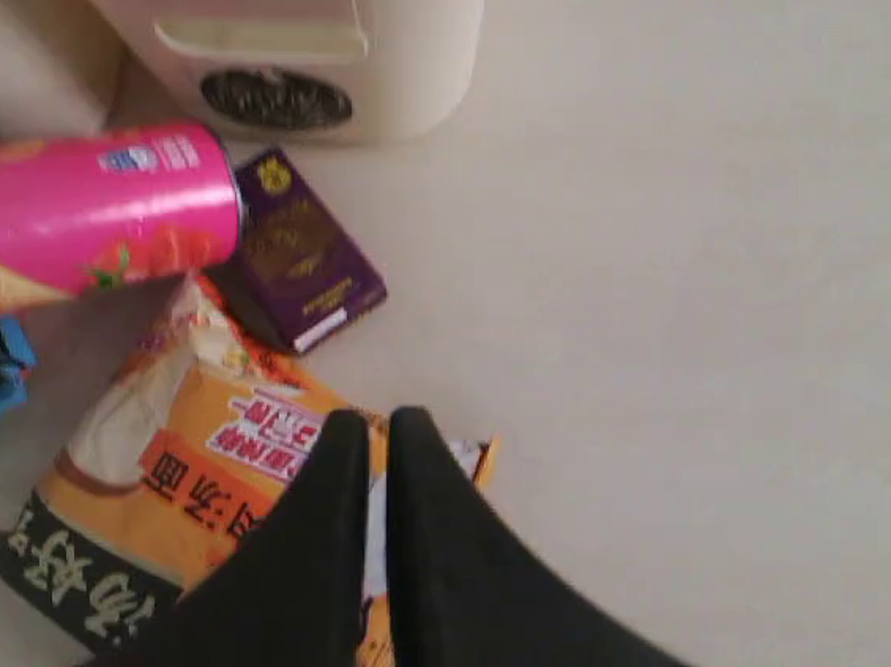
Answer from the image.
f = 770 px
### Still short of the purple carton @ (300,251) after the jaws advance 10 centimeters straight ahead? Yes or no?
yes

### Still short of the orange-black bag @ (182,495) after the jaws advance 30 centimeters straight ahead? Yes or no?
no

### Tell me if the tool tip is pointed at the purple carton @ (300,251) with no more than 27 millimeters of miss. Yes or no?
no

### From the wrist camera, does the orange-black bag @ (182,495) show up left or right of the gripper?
The answer is left.

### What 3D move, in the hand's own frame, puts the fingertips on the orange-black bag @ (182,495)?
It's 7.4 centimeters left, 11.8 centimeters down and 14.6 centimeters forward.

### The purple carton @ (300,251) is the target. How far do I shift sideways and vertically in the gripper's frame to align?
In the gripper's own frame, pointing the fingers straight at the purple carton @ (300,251) calls for a shift of 3.4 centimeters left and 4.7 centimeters down.

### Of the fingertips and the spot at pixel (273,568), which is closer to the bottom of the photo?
The spot at pixel (273,568) is closer to the bottom edge than the fingertips.

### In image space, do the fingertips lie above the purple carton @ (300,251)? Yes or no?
No.

